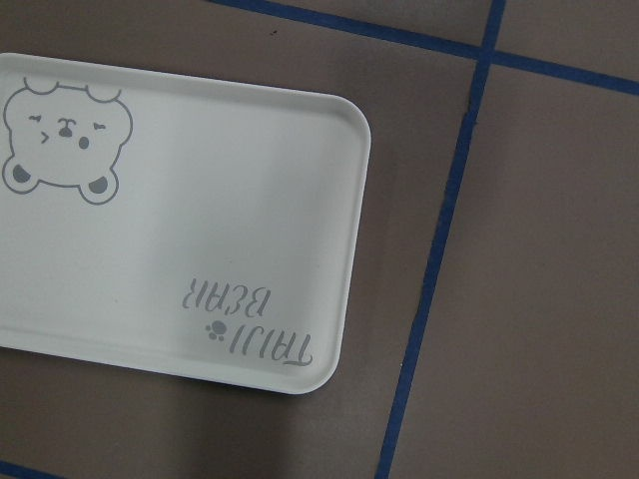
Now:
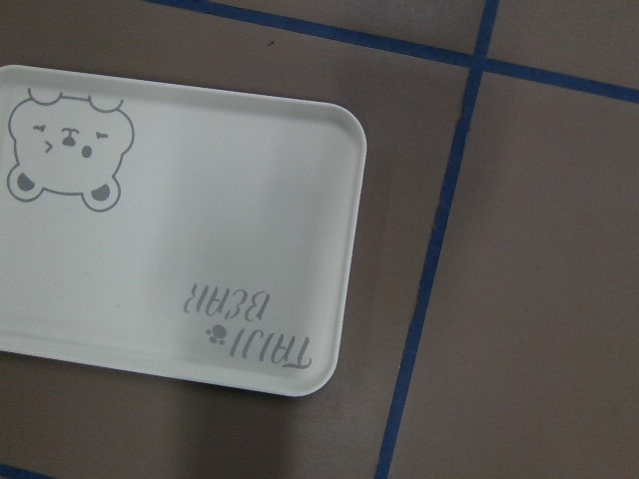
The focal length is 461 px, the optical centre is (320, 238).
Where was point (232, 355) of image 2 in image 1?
[231, 352]
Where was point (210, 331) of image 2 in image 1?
[209, 327]
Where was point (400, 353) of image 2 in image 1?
[403, 351]
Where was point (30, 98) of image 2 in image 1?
[26, 87]
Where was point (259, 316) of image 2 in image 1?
[259, 313]
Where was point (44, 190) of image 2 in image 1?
[40, 182]
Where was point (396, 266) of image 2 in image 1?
[400, 263]
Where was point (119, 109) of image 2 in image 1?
[117, 99]
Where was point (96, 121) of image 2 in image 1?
[93, 111]
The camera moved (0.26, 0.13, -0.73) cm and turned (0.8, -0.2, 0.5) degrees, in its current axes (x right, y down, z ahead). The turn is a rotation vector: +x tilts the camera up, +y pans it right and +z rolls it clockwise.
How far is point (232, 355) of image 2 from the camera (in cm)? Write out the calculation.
Same point in image 1: (231, 352)
Lens distortion: small
With the camera's turn undone = (231, 352) rotated by (-0.8, 0.2, -0.5) degrees = (233, 360)
Parallax in y = 360 − 355 = 5 px, too small to triangulate
Depth by eye ≈ 36.2 cm
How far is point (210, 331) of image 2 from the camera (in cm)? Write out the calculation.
Same point in image 1: (209, 327)
Lens distortion: small
With the camera's turn undone = (209, 327) rotated by (-0.8, 0.2, -0.5) degrees = (211, 335)
Parallax in y = 335 − 331 = 4 px, too small to triangulate
Depth by eye ≈ 36.3 cm
